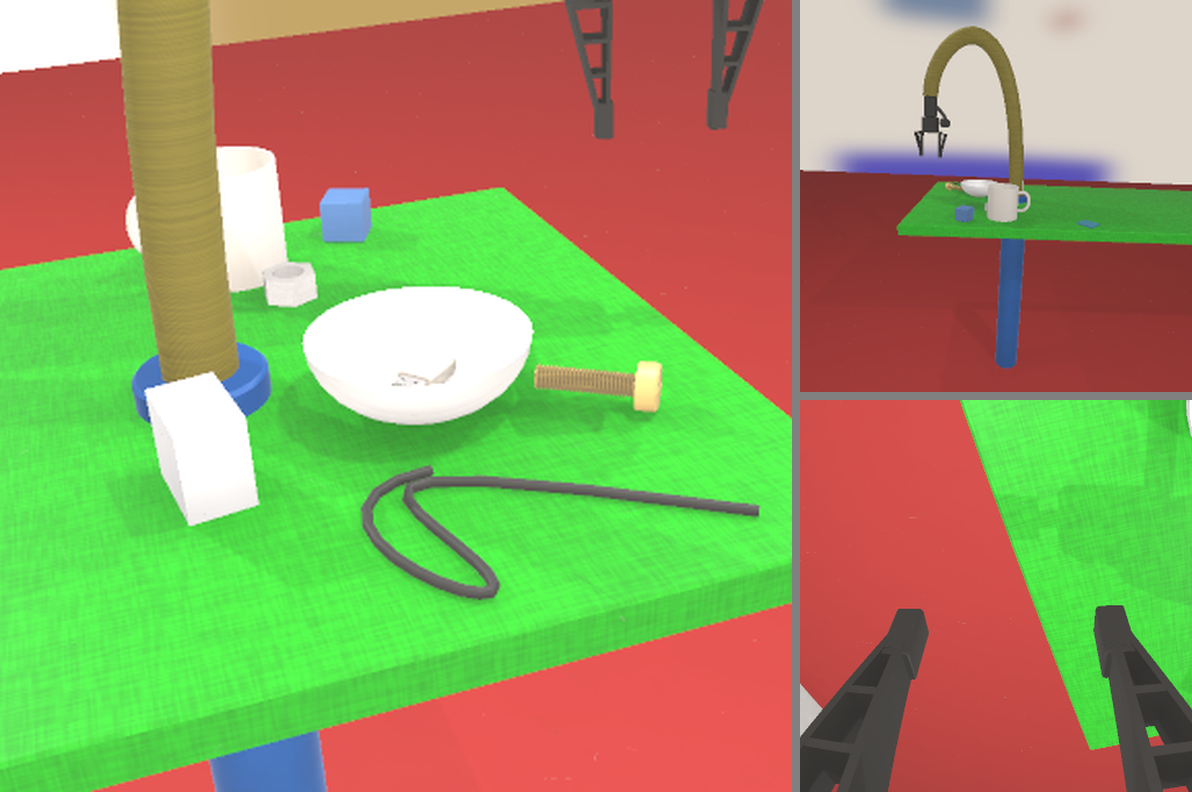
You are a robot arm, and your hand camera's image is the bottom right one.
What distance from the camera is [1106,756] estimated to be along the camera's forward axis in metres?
1.68

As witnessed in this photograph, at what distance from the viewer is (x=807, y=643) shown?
4.573ft

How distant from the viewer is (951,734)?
1642mm

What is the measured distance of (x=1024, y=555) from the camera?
11.25 inches

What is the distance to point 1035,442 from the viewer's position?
235mm

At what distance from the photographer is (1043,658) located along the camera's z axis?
131.1 cm
